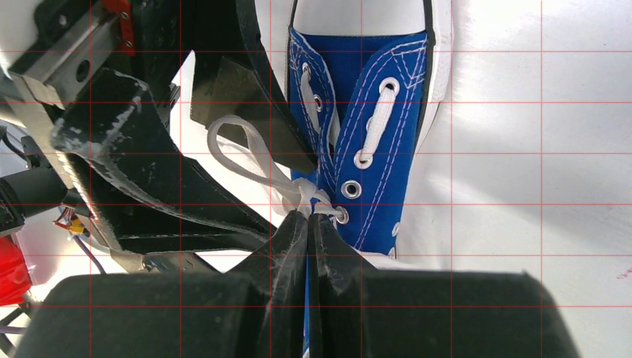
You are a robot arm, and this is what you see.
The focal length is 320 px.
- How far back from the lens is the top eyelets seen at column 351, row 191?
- around 6.3 in
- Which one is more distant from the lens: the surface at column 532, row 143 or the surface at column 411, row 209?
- the surface at column 411, row 209
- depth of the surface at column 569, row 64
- around 5.6 in
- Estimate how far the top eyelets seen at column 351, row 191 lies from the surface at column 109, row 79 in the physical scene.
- around 4.3 in
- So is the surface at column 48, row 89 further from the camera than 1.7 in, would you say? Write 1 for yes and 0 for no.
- 1
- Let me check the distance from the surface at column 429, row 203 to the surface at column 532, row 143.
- around 2.5 in
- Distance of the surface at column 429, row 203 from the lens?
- around 7.8 in
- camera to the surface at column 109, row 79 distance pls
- around 3.6 in
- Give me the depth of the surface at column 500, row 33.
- around 5.9 in
